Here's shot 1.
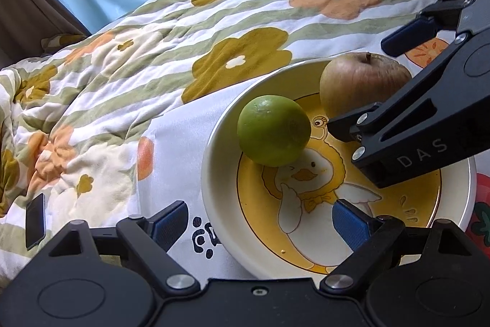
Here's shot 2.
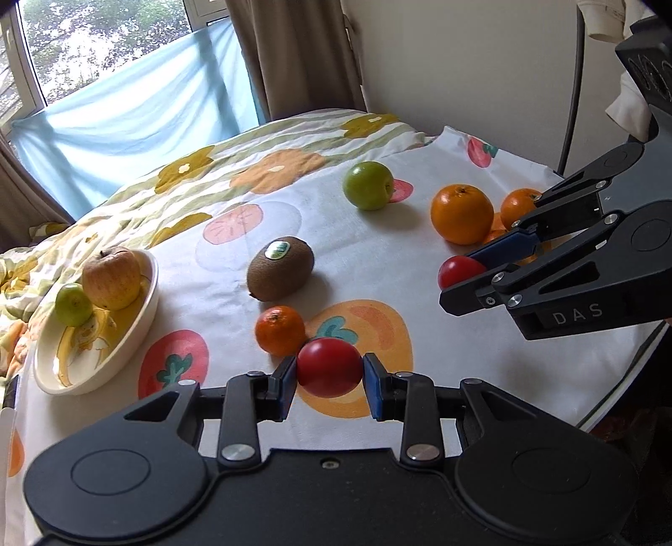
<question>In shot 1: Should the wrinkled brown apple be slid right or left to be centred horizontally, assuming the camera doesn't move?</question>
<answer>left</answer>
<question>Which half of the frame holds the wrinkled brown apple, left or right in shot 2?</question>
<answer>left</answer>
